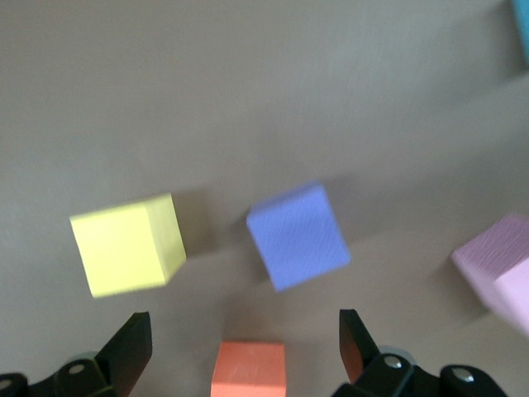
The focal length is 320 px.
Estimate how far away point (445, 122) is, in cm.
27.7
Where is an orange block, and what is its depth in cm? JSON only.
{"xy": [250, 367], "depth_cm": 29.0}
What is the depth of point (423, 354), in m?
0.31
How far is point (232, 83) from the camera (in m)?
0.28
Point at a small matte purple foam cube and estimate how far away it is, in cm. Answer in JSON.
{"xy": [493, 260], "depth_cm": 26.3}
